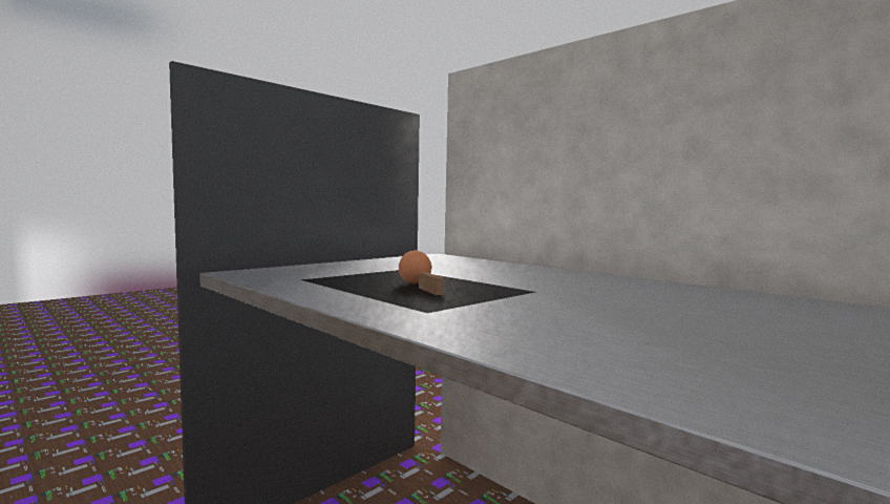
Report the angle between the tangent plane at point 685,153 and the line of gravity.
Roughly 0°.

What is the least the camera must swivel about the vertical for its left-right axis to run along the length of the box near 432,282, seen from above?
Roughly 63°.

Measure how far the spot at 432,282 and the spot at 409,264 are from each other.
Roughly 8.7 centimeters.

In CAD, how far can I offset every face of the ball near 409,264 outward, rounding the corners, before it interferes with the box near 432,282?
Roughly 1.3 centimeters.

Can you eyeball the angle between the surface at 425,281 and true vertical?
Roughly 0°.

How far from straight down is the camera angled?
Roughly 84°.

